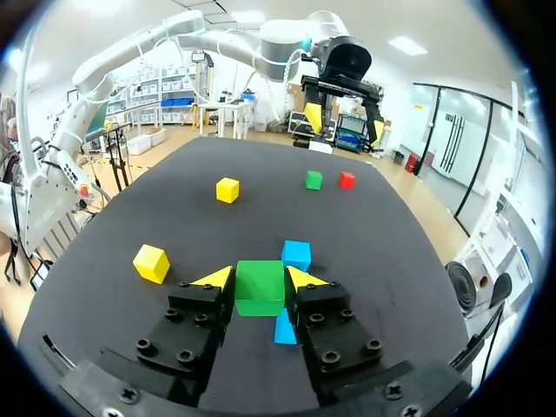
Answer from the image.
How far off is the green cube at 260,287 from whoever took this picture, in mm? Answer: 97 millimetres
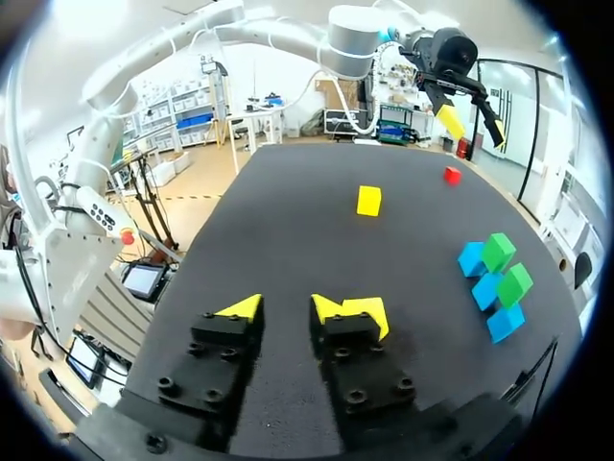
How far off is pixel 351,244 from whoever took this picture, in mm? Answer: 226 millimetres
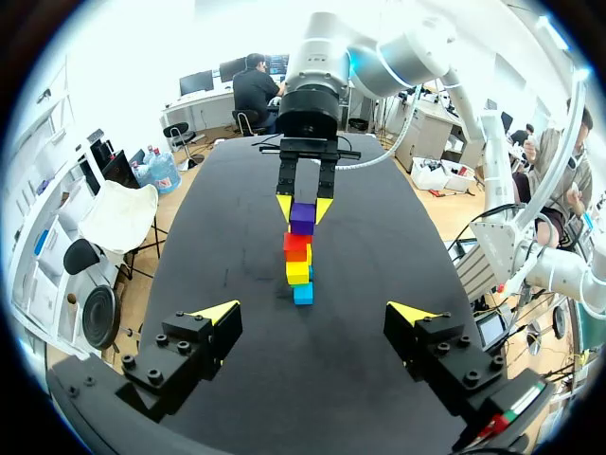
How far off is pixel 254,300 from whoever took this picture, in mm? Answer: 329 millimetres
